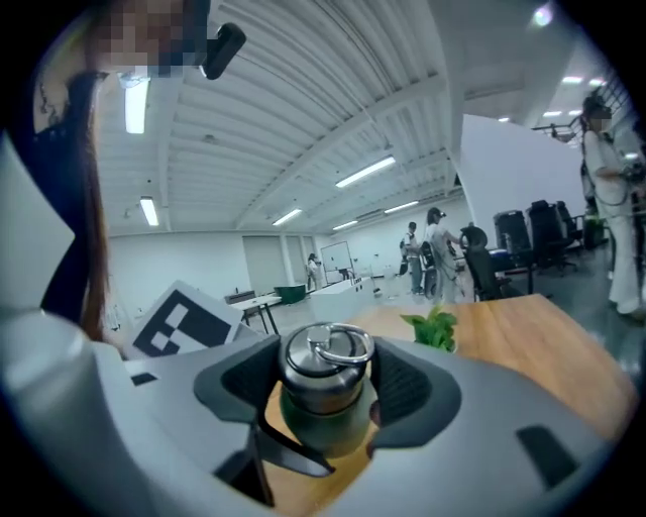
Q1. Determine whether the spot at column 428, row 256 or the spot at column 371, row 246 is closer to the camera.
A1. The spot at column 428, row 256

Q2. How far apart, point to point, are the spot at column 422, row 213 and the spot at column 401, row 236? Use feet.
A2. 3.4 ft

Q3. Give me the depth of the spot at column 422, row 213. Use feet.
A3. 14.1 ft

